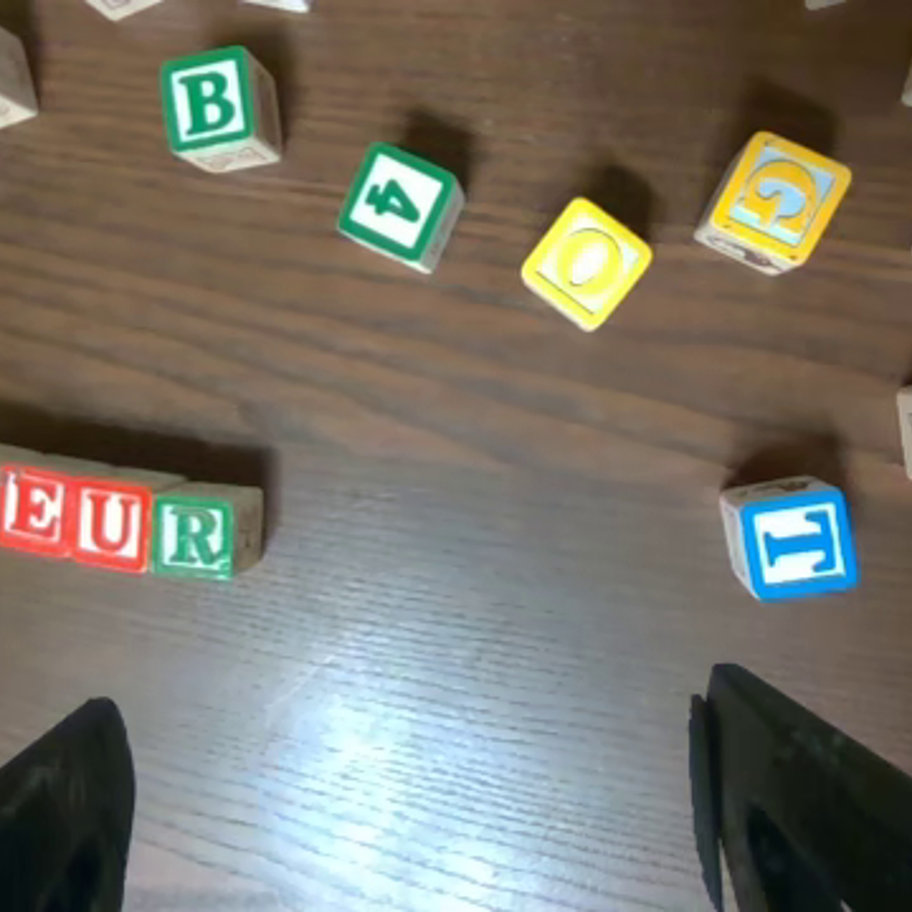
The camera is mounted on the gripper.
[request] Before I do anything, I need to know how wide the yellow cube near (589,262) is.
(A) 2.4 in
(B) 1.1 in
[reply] B
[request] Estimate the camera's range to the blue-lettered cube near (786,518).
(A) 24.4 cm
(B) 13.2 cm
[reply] A
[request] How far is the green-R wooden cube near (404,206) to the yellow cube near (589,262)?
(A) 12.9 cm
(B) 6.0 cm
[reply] B
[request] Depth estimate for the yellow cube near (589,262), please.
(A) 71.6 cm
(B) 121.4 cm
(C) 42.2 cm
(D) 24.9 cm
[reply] D
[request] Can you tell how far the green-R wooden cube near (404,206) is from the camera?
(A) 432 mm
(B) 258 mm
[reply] B
